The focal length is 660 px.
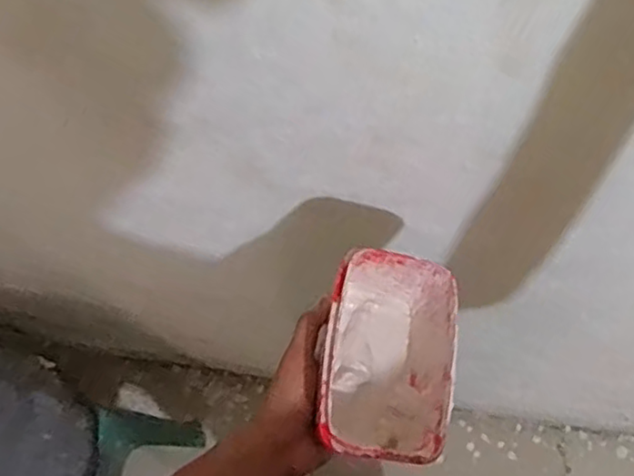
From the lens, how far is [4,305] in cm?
139.4

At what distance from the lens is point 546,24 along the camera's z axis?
0.378 metres

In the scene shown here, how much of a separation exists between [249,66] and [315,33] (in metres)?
0.070

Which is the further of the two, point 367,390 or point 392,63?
point 367,390

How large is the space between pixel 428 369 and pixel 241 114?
257 mm

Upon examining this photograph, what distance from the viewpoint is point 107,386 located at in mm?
1629

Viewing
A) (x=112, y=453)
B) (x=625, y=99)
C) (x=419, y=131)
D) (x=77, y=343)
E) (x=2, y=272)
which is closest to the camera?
(x=625, y=99)

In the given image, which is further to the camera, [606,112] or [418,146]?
[418,146]

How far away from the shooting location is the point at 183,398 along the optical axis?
1.613 m

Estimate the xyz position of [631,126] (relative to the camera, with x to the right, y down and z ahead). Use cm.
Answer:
(21.2, -7.5, 42.9)

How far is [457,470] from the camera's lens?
1485 millimetres

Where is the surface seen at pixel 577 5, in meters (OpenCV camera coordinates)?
(0.143, -0.128, 0.357)

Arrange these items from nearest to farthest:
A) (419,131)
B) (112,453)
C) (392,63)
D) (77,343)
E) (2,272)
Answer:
(392,63), (419,131), (112,453), (2,272), (77,343)

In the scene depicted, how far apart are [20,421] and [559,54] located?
964 mm

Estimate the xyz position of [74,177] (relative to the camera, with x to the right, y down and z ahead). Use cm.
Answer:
(-46.6, -11.3, 134.8)

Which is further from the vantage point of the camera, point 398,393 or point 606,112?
point 398,393

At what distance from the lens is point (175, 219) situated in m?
0.769

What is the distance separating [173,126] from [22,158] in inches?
31.52

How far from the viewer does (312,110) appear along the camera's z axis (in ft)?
1.711

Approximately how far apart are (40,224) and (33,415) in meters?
0.439

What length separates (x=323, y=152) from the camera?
58.2 cm

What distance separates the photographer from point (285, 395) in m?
0.512

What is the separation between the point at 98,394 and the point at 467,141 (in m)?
1.361
